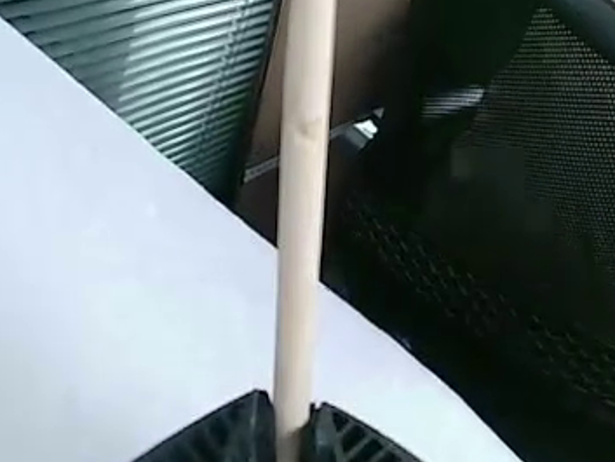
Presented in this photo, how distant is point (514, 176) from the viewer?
2.139ft

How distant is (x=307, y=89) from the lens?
12.8cm

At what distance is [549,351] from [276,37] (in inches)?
28.69

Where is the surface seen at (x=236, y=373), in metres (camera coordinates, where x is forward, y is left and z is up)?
(0.416, 0.038, -0.076)

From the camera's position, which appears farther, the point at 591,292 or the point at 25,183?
the point at 591,292

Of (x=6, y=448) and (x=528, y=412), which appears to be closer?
(x=6, y=448)

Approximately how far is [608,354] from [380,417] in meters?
0.327

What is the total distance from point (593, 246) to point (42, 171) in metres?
0.414

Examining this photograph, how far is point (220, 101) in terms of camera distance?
4.305ft

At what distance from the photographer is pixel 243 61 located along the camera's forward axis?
4.226 feet

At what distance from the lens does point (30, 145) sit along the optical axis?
488 mm

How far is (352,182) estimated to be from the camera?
0.812 meters

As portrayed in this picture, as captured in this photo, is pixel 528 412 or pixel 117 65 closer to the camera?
pixel 528 412

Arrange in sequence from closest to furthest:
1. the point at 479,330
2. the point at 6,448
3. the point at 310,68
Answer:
1. the point at 310,68
2. the point at 6,448
3. the point at 479,330

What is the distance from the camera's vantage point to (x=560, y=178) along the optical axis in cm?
61.6

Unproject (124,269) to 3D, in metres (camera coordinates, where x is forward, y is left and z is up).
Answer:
(0.442, 0.103, -0.022)

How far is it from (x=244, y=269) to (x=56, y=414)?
0.490ft

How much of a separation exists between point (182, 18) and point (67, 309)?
792mm

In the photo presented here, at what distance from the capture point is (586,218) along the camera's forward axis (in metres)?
0.614

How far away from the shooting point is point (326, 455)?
0.121 m

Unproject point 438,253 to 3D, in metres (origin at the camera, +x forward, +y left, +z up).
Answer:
(0.734, -0.123, -0.021)

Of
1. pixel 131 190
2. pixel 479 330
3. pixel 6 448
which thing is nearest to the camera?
pixel 6 448

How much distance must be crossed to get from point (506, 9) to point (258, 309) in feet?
0.938
